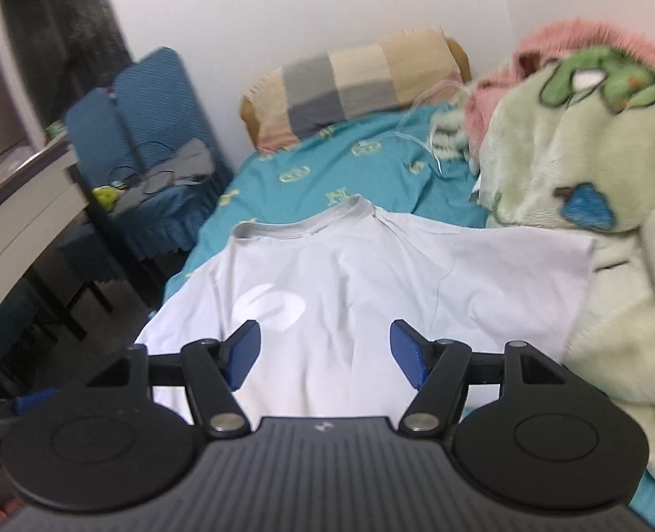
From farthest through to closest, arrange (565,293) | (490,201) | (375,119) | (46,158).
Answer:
(375,119), (46,158), (490,201), (565,293)

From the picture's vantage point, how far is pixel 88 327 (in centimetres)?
129.5

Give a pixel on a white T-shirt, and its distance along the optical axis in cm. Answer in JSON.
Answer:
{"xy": [346, 292], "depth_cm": 40.9}

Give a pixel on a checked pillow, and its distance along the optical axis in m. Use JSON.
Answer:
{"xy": [350, 82], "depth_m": 0.883}

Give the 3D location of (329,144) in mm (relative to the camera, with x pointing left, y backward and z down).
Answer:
(-7, -820, -314)

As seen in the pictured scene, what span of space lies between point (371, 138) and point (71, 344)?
5.266 feet

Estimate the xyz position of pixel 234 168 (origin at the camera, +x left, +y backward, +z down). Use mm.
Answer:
(402, -1359, -421)

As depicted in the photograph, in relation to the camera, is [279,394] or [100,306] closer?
[279,394]

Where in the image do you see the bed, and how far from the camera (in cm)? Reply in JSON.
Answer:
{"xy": [320, 181], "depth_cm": 69.7}

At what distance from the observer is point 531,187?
30.1cm

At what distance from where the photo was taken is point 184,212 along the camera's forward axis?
1042mm

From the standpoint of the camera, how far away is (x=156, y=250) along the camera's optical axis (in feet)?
3.721

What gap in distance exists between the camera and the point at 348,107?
882mm

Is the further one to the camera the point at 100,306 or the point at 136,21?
the point at 100,306

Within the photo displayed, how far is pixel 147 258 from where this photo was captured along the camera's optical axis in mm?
1169

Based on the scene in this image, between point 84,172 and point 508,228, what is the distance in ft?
5.381

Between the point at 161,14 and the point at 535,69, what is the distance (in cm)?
133.4

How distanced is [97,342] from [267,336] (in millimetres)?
1272

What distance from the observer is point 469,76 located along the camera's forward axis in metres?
0.896

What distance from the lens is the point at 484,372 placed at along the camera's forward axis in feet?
0.281
